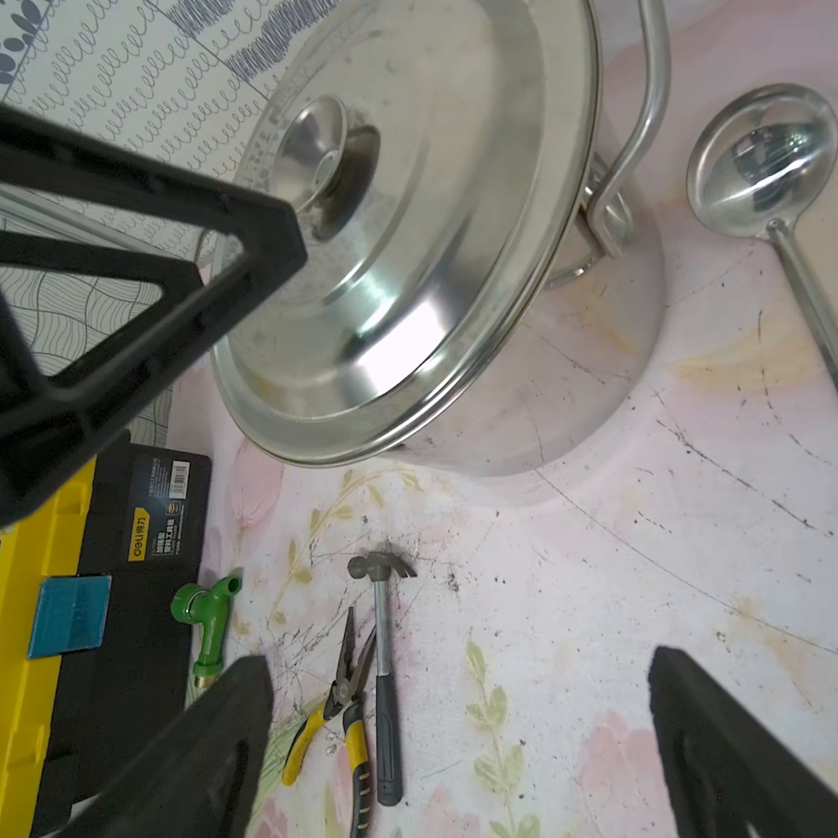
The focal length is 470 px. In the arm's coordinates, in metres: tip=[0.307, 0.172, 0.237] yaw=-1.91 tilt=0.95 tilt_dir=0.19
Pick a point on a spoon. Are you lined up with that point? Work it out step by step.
Spoon: pixel (765, 152)
Going straight down, the gripper lands at: (684, 612)
Error right in the image ≈ 0.080 m
Error up in the image ≈ 0.218 m
Image right, in the arm's axes = (cos(yaw), sin(yaw)) = (cos(-1.91), sin(-1.91)) = (-0.333, -0.943)
Image up, in the arm's axes = (-sin(yaw), cos(yaw)) = (0.943, -0.333)
Move = error right × image right + error up × image up = 0.080 × (-0.333, -0.943) + 0.218 × (0.943, -0.333) = (0.179, -0.148) m
Target = tip + move = (0.307, 0.172) + (0.179, -0.148) = (0.486, 0.024) m
Length of the move = √(0.179² + (-0.148)²) = 0.232 m
Lined up (within 0.02 m)? 0.232 ≥ 0.02, so no
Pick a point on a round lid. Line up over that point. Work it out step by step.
Round lid: pixel (426, 132)
Going straight down, the gripper lands at: (684, 612)
Error right in the image ≈ -0.037 m
Error up in the image ≈ 0.180 m
Image right, in the arm's axes = (cos(yaw), sin(yaw)) = (cos(-1.91), sin(-1.91)) = (-0.333, -0.943)
Image up, in the arm's axes = (-sin(yaw), cos(yaw)) = (0.943, -0.333)
Move = error right × image right + error up × image up = -0.037 × (-0.333, -0.943) + 0.180 × (0.943, -0.333) = (0.182, -0.025) m
Target = tip + move = (0.307, 0.172) + (0.182, -0.025) = (0.489, 0.147) m
Length of the move = √(0.182² + (-0.025)²) = 0.184 m
Lined up already (within 0.02 m)? 0.184 ≥ 0.02, so no
